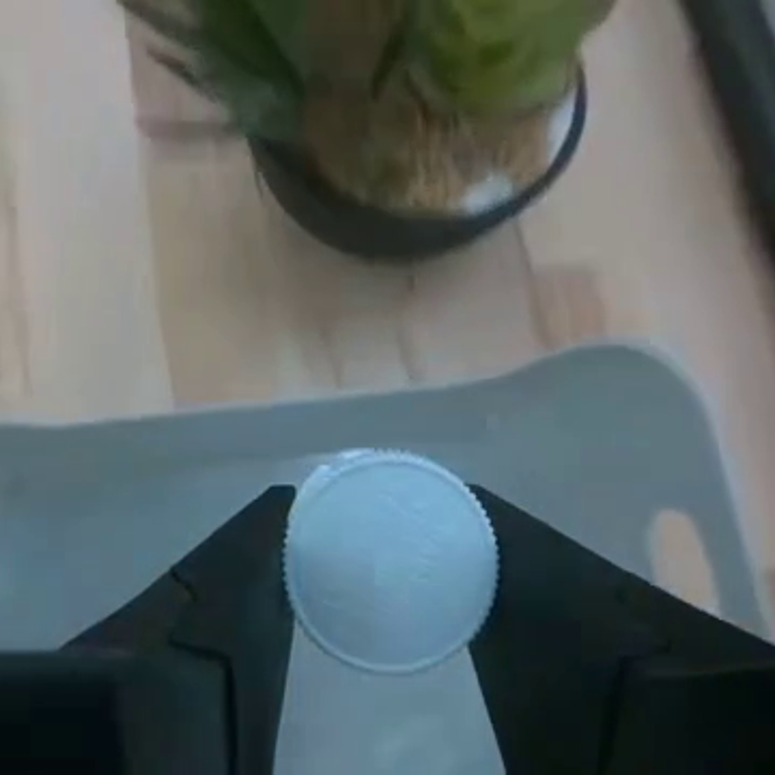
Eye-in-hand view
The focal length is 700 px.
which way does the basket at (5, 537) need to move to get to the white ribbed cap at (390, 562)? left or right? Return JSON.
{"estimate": "right"}
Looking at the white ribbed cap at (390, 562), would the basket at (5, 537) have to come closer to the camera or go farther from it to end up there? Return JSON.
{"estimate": "closer"}
